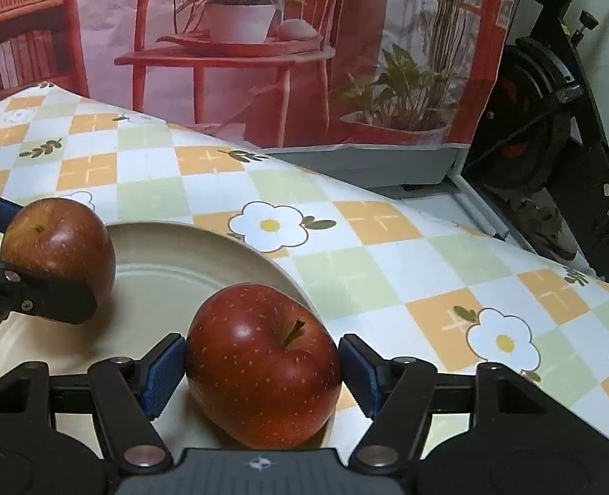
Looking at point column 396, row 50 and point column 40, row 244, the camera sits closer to point column 40, row 244.
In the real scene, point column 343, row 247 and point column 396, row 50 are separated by 74.8 cm, point to point.
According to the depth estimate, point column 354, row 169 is 103.5 cm from the camera.
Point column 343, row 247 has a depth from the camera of 27.4 cm.
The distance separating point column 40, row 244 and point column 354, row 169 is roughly 94.1 cm.
